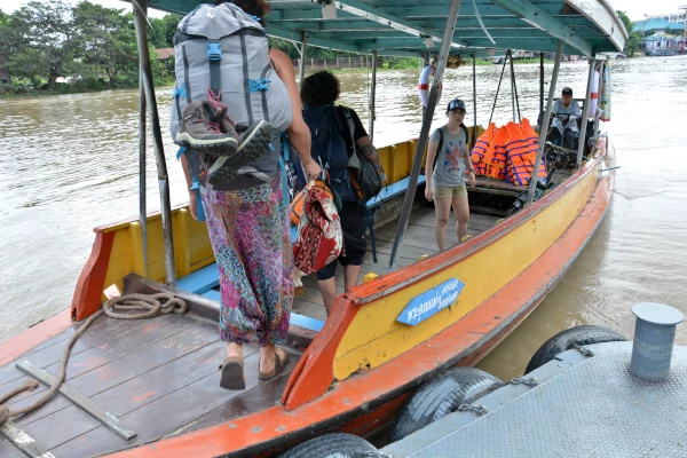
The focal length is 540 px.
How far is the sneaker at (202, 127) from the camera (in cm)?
189.0
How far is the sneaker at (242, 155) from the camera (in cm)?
194.6
